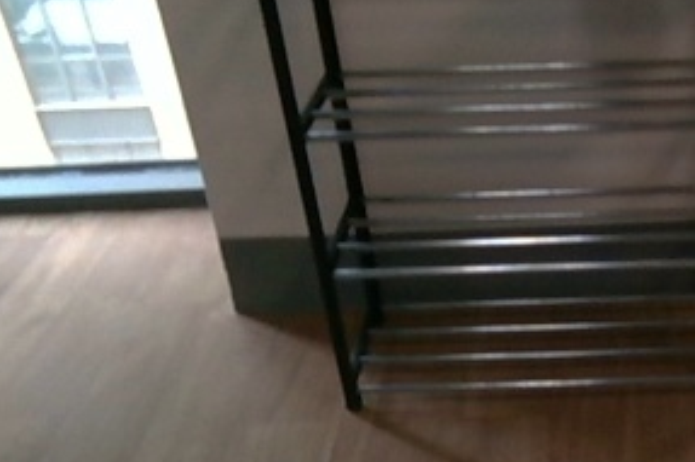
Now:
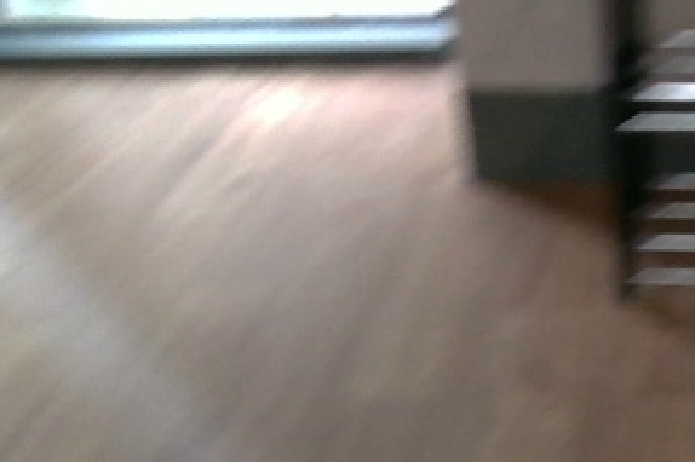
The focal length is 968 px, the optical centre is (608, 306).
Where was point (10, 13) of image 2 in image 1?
out of view
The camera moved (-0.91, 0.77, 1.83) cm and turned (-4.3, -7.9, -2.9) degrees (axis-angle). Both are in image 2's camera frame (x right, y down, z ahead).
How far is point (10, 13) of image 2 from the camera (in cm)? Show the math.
Same point in image 1: out of view, so can't triangulate
Depth by eye ≈ 160.9 cm
